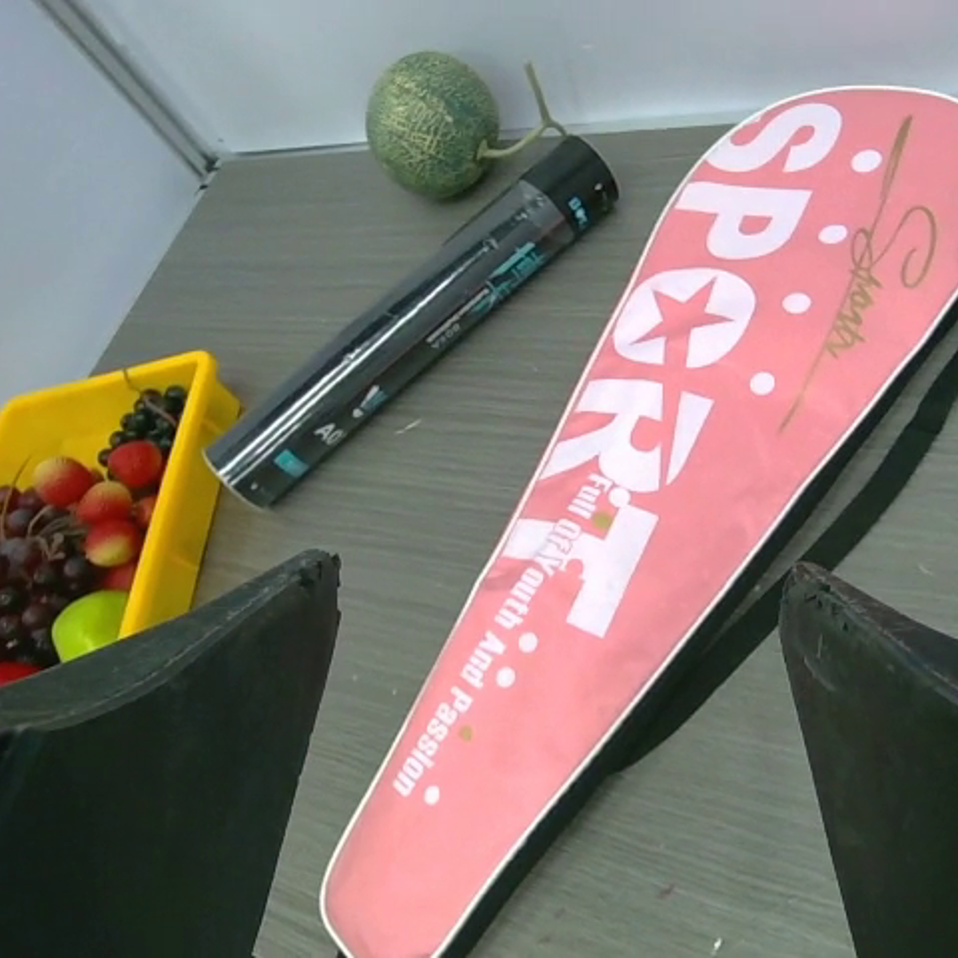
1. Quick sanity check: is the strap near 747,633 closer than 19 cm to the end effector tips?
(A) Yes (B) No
B
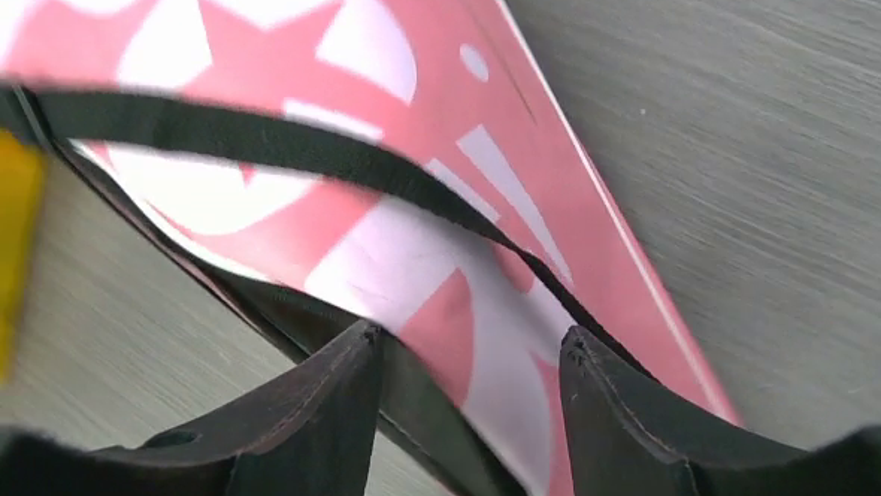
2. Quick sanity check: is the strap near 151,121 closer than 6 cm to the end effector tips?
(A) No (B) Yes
A
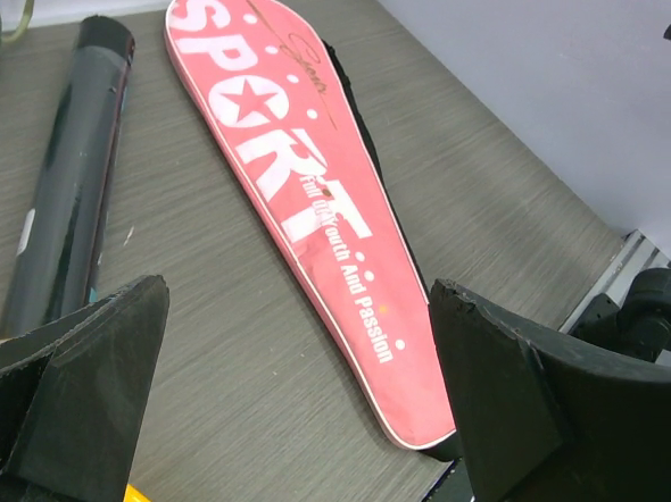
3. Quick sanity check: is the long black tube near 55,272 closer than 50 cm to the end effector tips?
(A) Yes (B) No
A
